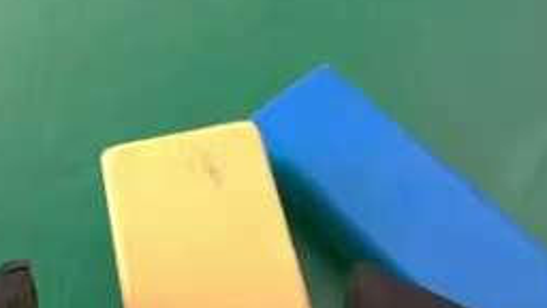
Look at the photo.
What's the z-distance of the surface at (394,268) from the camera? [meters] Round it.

About 0.13 m.

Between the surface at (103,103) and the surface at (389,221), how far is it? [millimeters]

Somewhere around 78 mm.

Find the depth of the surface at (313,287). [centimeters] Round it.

Maybe 15 cm.

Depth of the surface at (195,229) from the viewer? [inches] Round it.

5 in, roughly.

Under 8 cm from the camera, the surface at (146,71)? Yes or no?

no

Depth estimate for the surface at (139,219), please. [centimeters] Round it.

It's 12 cm away.

